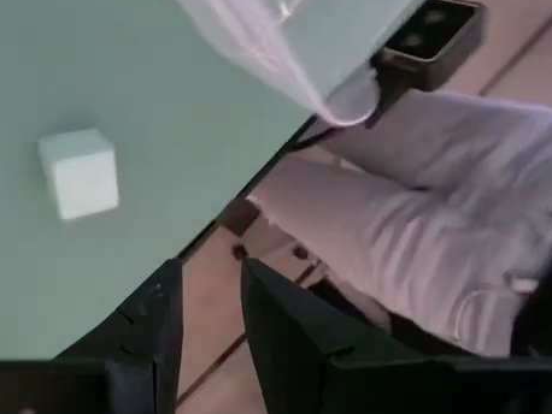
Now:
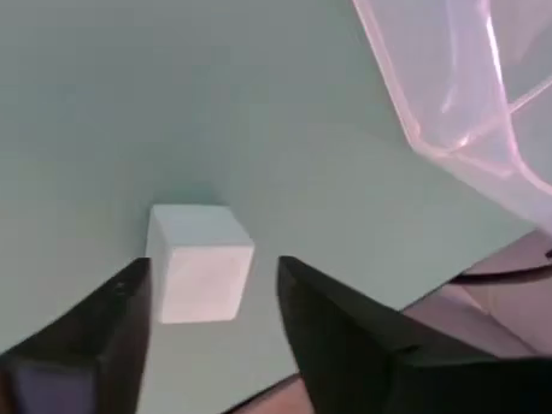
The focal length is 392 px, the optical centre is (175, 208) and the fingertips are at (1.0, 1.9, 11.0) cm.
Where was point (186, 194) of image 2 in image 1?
[63, 122]
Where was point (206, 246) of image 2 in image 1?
[78, 153]
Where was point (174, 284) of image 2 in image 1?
[63, 188]
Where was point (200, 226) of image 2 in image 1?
[75, 142]
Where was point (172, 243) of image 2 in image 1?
[54, 159]
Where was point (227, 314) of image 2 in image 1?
[112, 203]
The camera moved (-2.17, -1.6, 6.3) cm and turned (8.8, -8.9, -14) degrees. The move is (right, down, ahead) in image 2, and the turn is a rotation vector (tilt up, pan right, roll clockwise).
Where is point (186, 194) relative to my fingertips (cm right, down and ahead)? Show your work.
In image 1: (63, 122)
Lens distortion: small
Without the rotation = (63, 122) rotated by (-8.8, 8.9, 14) degrees = (144, 169)
Shift in x = 144 − 186 = -42 px
Pixels from centre = 144 − 175 = -31 px
Depth = (focal length × move right − pixels from centre × move ahead) ÷ shift = (392 × (-2.17) − (-31) × 6.3) ÷ (-42) = (-850.64 − (-195.3)) ÷ (-42) = -655.34 ÷ (-42) = 15.6 cm
Right of the camera = (x − centre x) × depth ÷ focal length = (186 − 175) × 15.6 ÷ 392 = 0.4 cm
Down from the camera = (y − centre y) × depth ÷ focal length = (194 − 208) × 15.6 ÷ 392 = -0.6 cm
Offset = (right, down, depth) − fingertips = (0.4, -0.6, 15.6) − (1.0, 1.9, 11.0) = (-0.6, -2.5, 4.6) cm
If I closed now, would that point be between the fingertips? no
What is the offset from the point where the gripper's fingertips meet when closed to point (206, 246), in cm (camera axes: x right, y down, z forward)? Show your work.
In image 1: (78, 153)
Lens distortion: small
Without the rotation = (78, 153) rotated by (-8.8, 8.9, 14) degrees = (149, 200)
Shift in x = 149 − 206 = -57 px
Pixels from centre = 149 − 175 = -26 px
Depth = (focal length × move right − pixels from centre × move ahead) ÷ shift = (392 × (-2.17) − (-26) × 6.3) ÷ (-57) = (-850.64 − (-163.8)) ÷ (-57) = -686.84 ÷ (-57) = 12.0 cm
Right of the camera = (x − centre x) × depth ÷ focal length = (206 − 175) × 12.0 ÷ 392 = 0.9 cm
Down from the camera = (y − centre y) × depth ÷ focal length = (246 − 208) × 12.0 ÷ 392 = 1.2 cm
Offset = (right, down, depth) − fingertips = (0.9, 1.2, 12.0) − (1.0, 1.9, 11.0) = (-0.1, -0.7, 1.0) cm
If I closed now, would that point be between the fingertips? maybe
